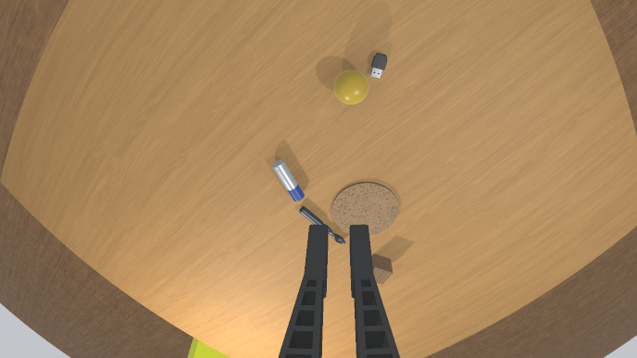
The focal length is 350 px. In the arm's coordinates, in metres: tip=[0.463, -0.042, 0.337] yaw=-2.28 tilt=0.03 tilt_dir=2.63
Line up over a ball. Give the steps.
Ball: at (351, 87)
Spot straight below the gripper: (337, 64)
Error right in the image: about 0.016 m
Error up in the image: about -0.018 m
Image right, in the arm's axes = (cos(yaw), sin(yaw)) = (cos(-2.28), sin(-2.28)) = (-0.651, -0.759)
Image up, in the arm's axes = (-sin(yaw), cos(yaw)) = (0.759, -0.651)
Move = error right * image right + error up * image up = 0.016 * (-0.651, -0.759) + (-0.018) * (0.759, -0.651) = (-0.024, 0.000) m
Goal = tip + move = (0.463, -0.042) + (-0.024, 0.000) = (0.439, -0.042) m
Distance to move = sqrt((-0.024)^2 + 0.000^2) = 0.024 m
Lined up before moving (within 0.02 m)? 0.024 >= 0.02, so no
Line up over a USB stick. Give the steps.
USB stick: at (378, 65)
Spot straight below the gripper: (337, 64)
Error right in the image: about 0.050 m
Error up in the image: about 0.001 m
Image right, in the arm's axes = (cos(yaw), sin(yaw)) = (cos(-2.28), sin(-2.28)) = (-0.651, -0.759)
Image up, in the arm's axes = (-sin(yaw), cos(yaw)) = (0.759, -0.651)
Move = error right * image right + error up * image up = 0.050 * (-0.651, -0.759) + 0.001 * (0.759, -0.651) = (-0.032, -0.039) m
Goal = tip + move = (0.463, -0.042) + (-0.032, -0.039) = (0.431, -0.081) m
Distance to move = sqrt((-0.032)^2 + (-0.039)^2) = 0.050 m
Lined up before moving (within 0.02 m)? 0.050 >= 0.02, so no
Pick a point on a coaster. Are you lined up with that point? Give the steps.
Coaster: at (365, 207)
Spot straight below the gripper: (337, 64)
Error right in the image: about 0.041 m
Error up in the image: about -0.219 m
Image right, in the arm's axes = (cos(yaw), sin(yaw)) = (cos(-2.28), sin(-2.28)) = (-0.651, -0.759)
Image up, in the arm's axes = (-sin(yaw), cos(yaw)) = (0.759, -0.651)
Move = error right * image right + error up * image up = 0.041 * (-0.651, -0.759) + (-0.219) * (0.759, -0.651) = (-0.193, 0.111) m
Goal = tip + move = (0.463, -0.042) + (-0.193, 0.111) = (0.270, 0.069) m
Distance to move = sqrt((-0.193)^2 + 0.111^2) = 0.223 m
Lined up (within 0.02 m)? 0.223 >= 0.02, so no
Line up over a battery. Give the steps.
Battery: at (288, 180)
Spot straight below the gripper: (337, 64)
Error right in the image: about -0.070 m
Error up in the image: about -0.161 m
Image right, in the arm's axes = (cos(yaw), sin(yaw)) = (cos(-2.28), sin(-2.28)) = (-0.651, -0.759)
Image up, in the arm's axes = (-sin(yaw), cos(yaw)) = (0.759, -0.651)
Move = error right * image right + error up * image up = -0.070 * (-0.651, -0.759) + (-0.161) * (0.759, -0.651) = (-0.077, 0.158) m
Goal = tip + move = (0.463, -0.042) + (-0.077, 0.158) = (0.386, 0.116) m
Distance to move = sqrt((-0.077)^2 + 0.158^2) = 0.176 m
Lined up before moving (within 0.02 m)? 0.176 >= 0.02, so no
